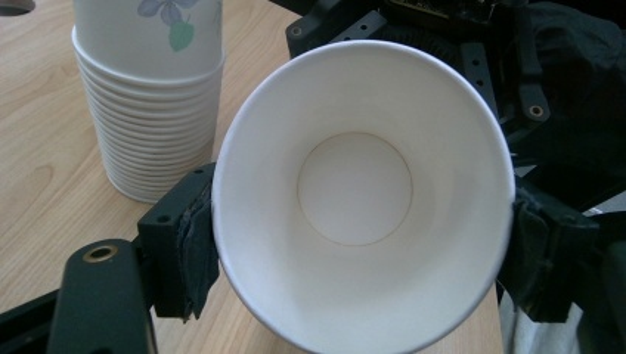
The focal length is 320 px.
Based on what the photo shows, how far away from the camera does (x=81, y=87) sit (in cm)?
26.7

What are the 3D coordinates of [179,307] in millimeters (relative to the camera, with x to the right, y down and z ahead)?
(-30, 29, 72)

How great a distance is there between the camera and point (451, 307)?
78 mm

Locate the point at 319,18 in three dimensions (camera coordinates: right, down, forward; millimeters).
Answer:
(3, -73, 146)

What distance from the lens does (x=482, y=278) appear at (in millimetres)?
77

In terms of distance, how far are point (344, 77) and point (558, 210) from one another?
61mm

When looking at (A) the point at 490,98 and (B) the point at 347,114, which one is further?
(A) the point at 490,98

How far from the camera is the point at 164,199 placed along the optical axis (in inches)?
2.98

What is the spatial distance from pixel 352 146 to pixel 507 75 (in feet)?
0.254

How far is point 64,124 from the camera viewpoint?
0.786ft

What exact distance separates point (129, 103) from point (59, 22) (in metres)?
0.243

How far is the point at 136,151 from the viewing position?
18.4 centimetres

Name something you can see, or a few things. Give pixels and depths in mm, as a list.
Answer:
- table (36, 148): 221 mm

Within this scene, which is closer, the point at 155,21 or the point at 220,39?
the point at 155,21

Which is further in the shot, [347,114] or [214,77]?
[214,77]

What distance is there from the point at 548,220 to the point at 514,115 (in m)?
0.080

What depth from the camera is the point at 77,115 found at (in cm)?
24.8

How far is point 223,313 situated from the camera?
0.193 metres
